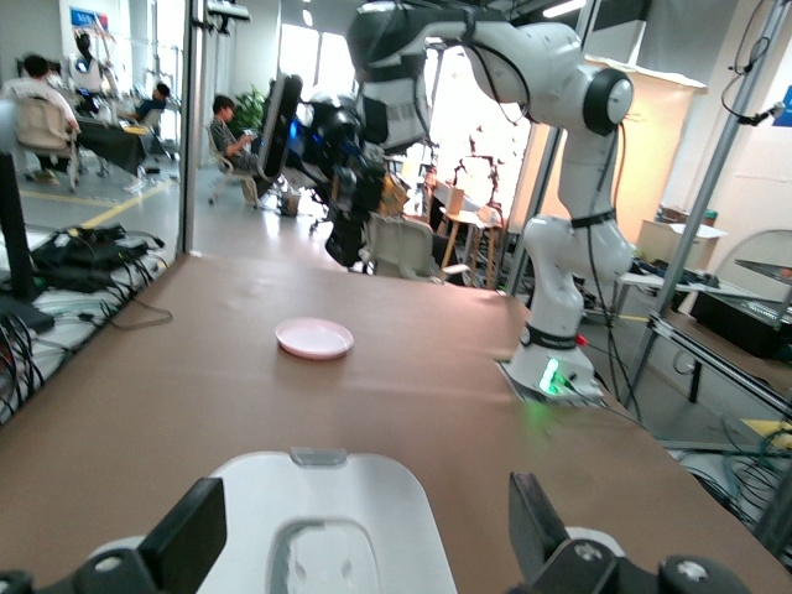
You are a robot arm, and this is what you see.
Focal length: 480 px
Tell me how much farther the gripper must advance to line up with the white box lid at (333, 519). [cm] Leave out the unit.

30.6

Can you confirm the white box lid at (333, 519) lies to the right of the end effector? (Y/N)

N

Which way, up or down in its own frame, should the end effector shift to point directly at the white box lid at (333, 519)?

down

